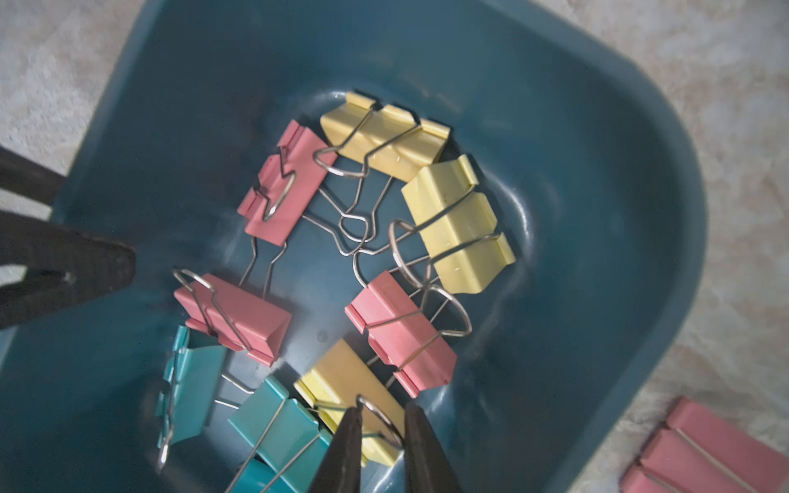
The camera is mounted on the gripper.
If a caption for this image read 'the yellow clip near column 412, row 151 is on the right, the pink binder clip near column 228, row 314 is on the left', would the caption contain an error? Answer: no
Which side of the pink binder clip near column 228, row 314, left or right, should a spoon go if it must sit between the pink binder clip near column 228, row 314 and the yellow clip near column 412, row 151 in the picture? Answer: right
